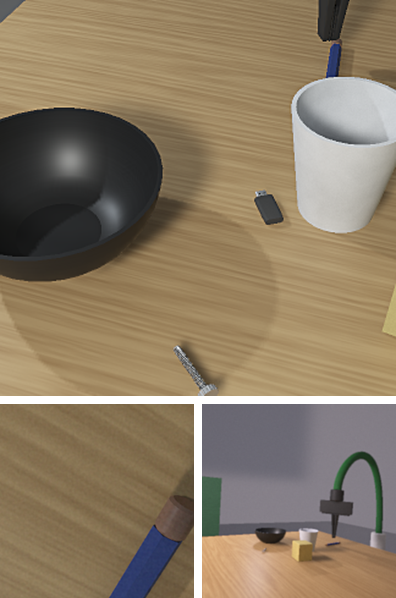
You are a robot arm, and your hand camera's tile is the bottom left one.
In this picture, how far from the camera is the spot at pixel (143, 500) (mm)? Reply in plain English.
Somewhere near 156 mm.

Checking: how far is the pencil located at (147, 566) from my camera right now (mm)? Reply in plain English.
It's about 154 mm away.

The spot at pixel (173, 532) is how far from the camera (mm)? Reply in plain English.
The camera is 148 mm from the spot at pixel (173, 532).

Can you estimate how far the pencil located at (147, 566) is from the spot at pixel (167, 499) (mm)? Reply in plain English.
That's roughly 21 mm.

